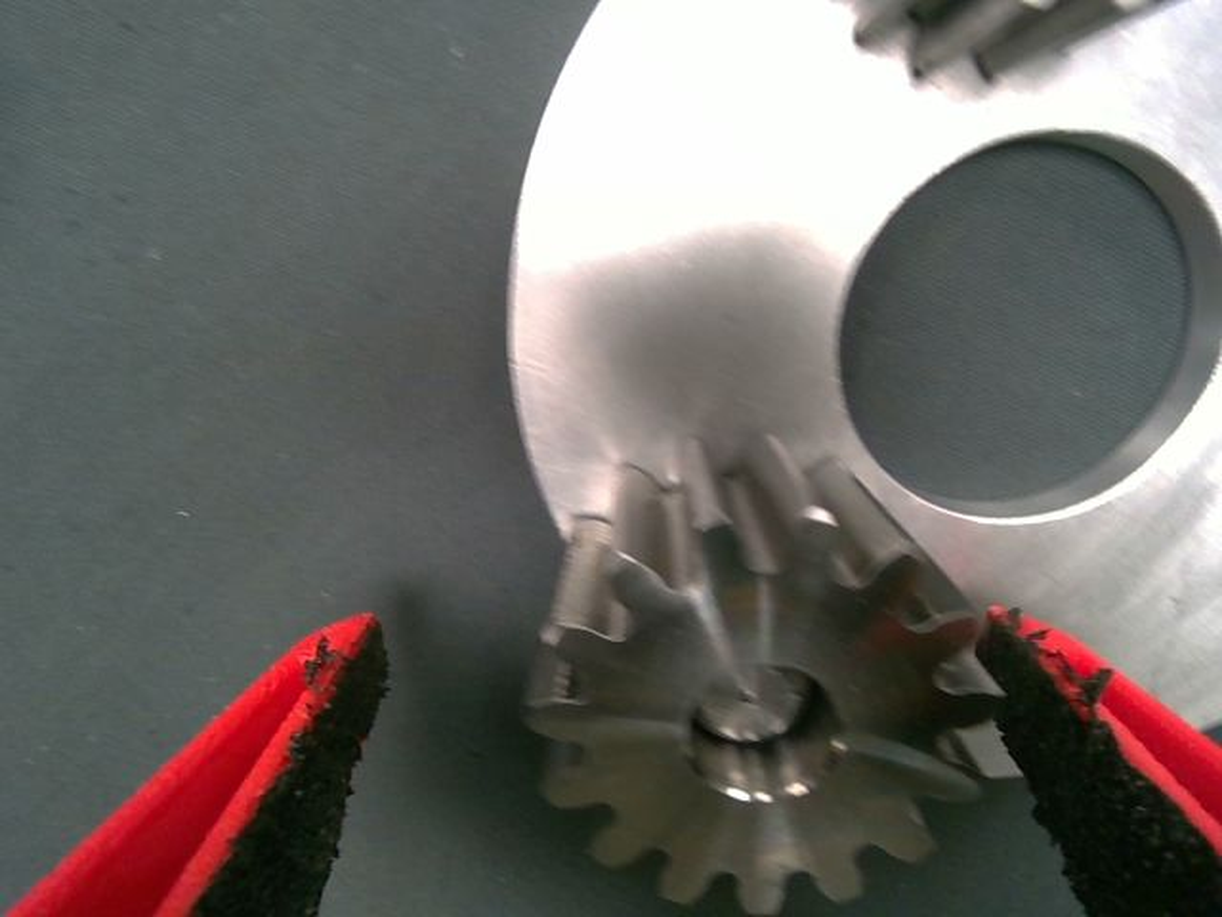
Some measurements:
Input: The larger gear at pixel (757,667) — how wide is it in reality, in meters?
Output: 0.045 meters.
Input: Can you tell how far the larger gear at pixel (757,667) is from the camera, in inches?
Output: 3.1 inches.
